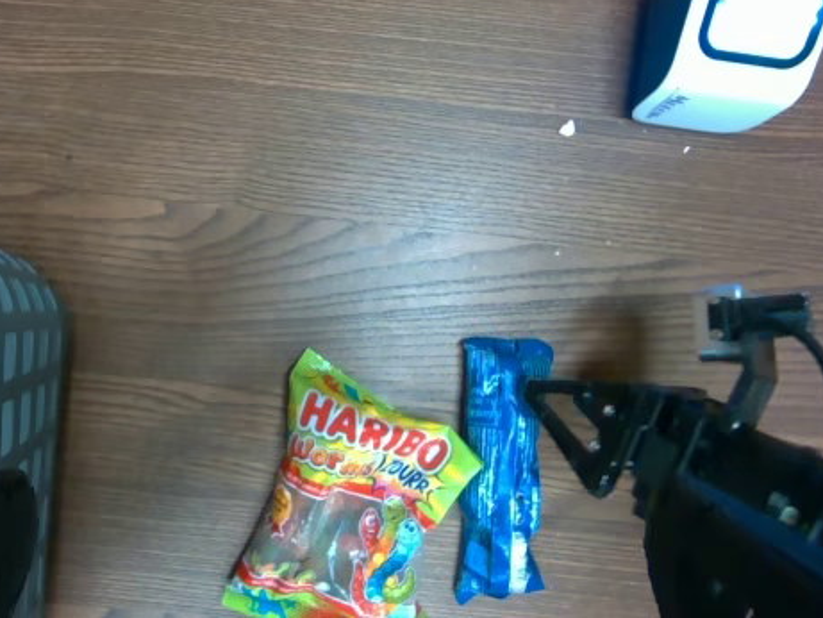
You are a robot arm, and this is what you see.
Is the packet located at (379, 467) still farther away than 300 millimeters along the line the tool tip is pointing?

no

Is the target, the packet located at (379, 467), left or right of where the fingers are?

right

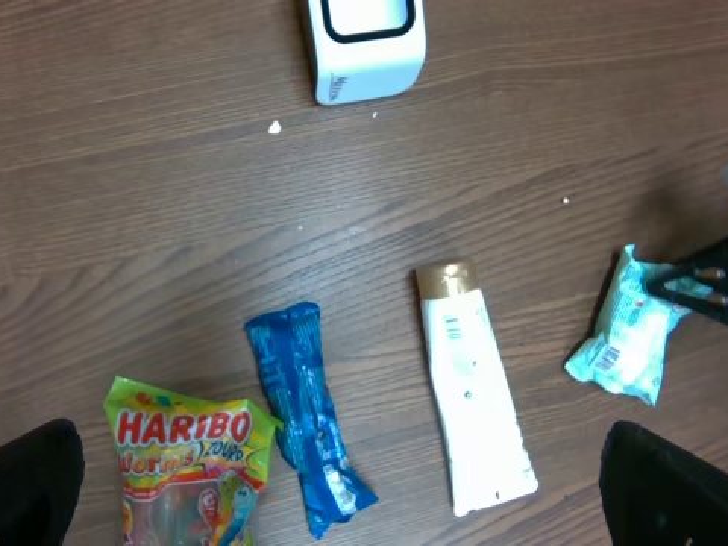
Is the packet located at (191, 442) still farther away than 100 millimeters along the line the tool tip is pointing?

yes

Is the target, the packet located at (191, 442), left or right of where the fingers are?

left

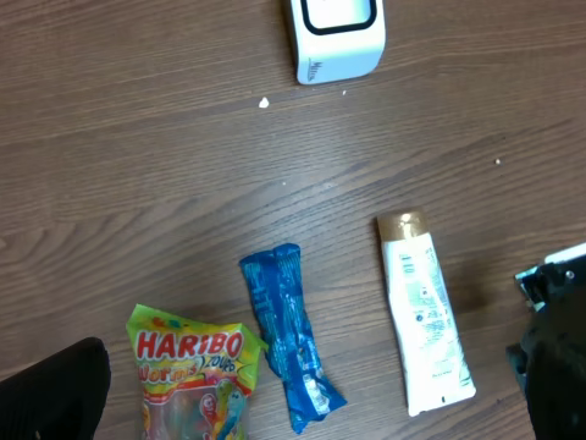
Is the packet located at (197, 358) still farther away than 320 millimeters along the line the tool tip is pointing?

no

Is the target, the packet located at (197, 358), left or right of where the fingers are?

left

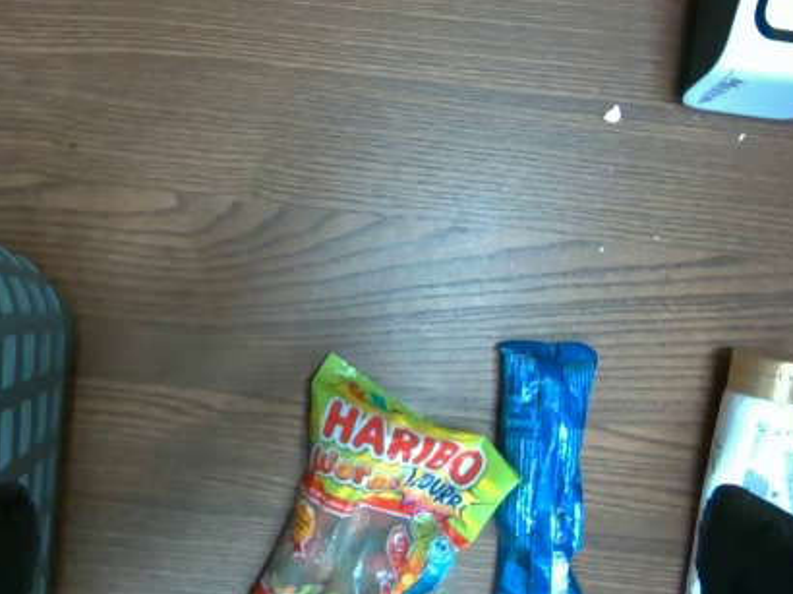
Is the white tube located at (766, 418) still farther away than 120 millimeters along the line the tool tip is pointing?

yes

Is the target, the packet located at (405, 482), left or right of where the fingers are?

right

